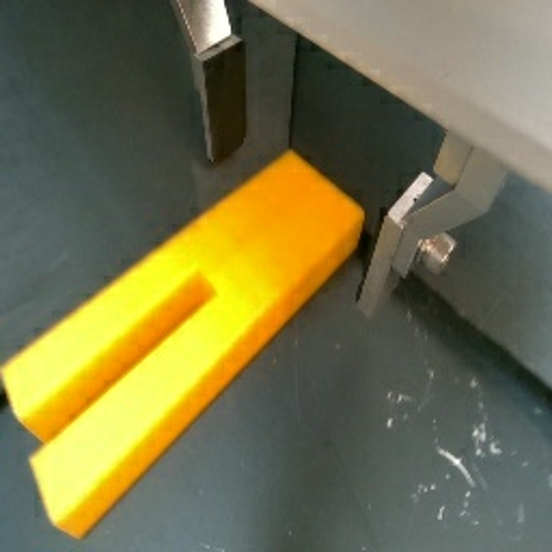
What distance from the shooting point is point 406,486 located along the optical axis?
0.122 meters

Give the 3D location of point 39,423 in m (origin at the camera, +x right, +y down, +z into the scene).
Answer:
(-0.080, 0.038, 0.117)

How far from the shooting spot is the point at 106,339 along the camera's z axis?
0.414 ft

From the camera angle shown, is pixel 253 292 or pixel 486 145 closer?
pixel 486 145

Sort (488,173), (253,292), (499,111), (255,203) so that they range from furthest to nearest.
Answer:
(255,203)
(253,292)
(488,173)
(499,111)

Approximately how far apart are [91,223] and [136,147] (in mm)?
32

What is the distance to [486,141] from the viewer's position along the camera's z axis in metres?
0.061

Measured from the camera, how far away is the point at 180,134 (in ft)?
0.532

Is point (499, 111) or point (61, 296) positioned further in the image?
point (61, 296)

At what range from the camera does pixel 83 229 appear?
0.467ft

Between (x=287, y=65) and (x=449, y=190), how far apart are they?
130mm

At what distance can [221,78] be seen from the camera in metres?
0.147

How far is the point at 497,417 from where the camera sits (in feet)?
0.443

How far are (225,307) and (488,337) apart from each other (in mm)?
111

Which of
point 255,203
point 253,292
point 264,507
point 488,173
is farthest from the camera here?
point 255,203

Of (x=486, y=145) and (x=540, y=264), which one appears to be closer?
(x=486, y=145)

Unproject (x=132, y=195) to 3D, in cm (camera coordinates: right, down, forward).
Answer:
(-6.2, -2.8, 15.2)

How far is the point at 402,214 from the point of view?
109 millimetres

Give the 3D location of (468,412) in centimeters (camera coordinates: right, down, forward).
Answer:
(8.1, 4.1, 13.6)

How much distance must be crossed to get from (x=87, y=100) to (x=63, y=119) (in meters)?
0.011

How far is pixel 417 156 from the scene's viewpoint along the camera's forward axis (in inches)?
6.29

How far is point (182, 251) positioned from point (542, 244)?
14.8 cm

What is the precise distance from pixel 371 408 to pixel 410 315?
0.042 m
